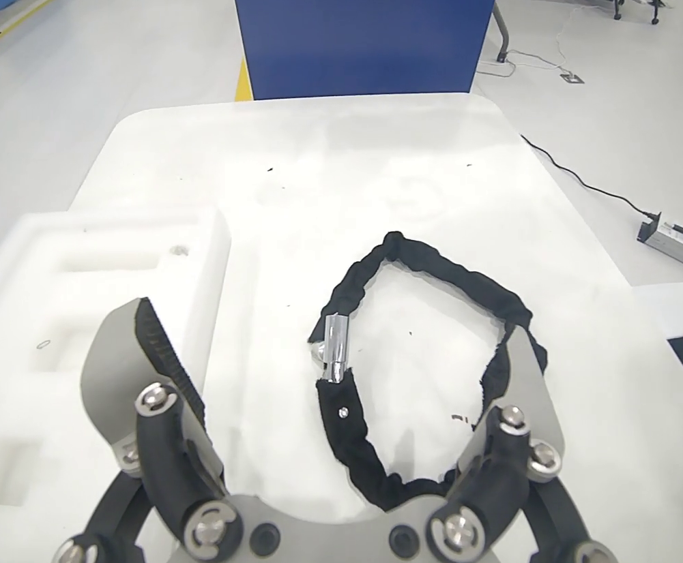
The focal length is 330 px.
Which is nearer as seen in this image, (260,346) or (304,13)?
(260,346)

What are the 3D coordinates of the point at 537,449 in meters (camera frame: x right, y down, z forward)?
(0.049, 0.042, 0.077)

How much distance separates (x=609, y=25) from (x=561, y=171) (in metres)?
2.665

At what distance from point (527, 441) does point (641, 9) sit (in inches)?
214.65

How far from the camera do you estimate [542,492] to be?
73 mm

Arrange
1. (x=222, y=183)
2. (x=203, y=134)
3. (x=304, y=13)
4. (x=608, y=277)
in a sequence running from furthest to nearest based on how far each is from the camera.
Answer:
(x=304, y=13)
(x=203, y=134)
(x=222, y=183)
(x=608, y=277)

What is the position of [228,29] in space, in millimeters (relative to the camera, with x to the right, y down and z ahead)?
(-824, -1848, 2451)

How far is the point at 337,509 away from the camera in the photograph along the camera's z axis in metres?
0.193

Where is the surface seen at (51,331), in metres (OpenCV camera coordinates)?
(-0.230, 0.039, 0.243)

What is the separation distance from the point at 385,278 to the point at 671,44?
4195 millimetres

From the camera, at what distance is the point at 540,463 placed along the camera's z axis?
0.247ft

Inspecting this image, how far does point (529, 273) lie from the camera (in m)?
0.320

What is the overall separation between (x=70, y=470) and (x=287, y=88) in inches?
24.53

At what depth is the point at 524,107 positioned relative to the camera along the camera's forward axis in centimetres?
187.0

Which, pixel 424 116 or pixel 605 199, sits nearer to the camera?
pixel 424 116

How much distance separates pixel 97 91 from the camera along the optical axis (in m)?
1.910

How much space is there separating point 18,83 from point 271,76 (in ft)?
8.734

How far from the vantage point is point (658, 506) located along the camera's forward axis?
190 millimetres

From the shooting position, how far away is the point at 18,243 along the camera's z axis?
0.963 ft

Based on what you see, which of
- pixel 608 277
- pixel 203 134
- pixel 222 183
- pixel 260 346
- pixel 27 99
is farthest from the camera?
pixel 27 99

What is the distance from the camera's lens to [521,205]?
0.386 meters

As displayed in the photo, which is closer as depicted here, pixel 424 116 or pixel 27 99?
pixel 424 116

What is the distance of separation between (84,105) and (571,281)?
2.446m
